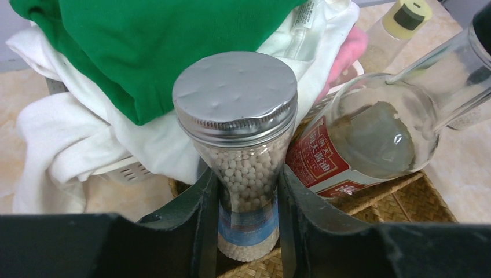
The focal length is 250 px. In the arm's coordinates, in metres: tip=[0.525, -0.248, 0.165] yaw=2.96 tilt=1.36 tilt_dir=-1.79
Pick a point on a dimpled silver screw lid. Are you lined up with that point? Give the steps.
Dimpled silver screw lid: at (234, 91)
Where the gripper would land if lowered straight down: (249, 171)
Error right in the picture ~ -0.019 m
Error up in the picture ~ 0.011 m
Picture right, in the arm's axes = (cos(yaw), sin(yaw)) = (cos(2.96), sin(2.96)) = (-0.984, 0.181)
Picture up, in the arm's axes = (-sin(yaw), cos(yaw)) = (-0.181, -0.984)
Move = error right * picture right + error up * picture up = -0.019 * (-0.984, 0.181) + 0.011 * (-0.181, -0.984) = (0.017, -0.014) m
New position = tip + move = (0.525, -0.248) + (0.017, -0.014) = (0.542, -0.262) m
Length of the move = sqrt(0.017**2 + (-0.014)**2) = 0.022 m
Lined up (within 0.02 m)? 0.022 >= 0.02, so no
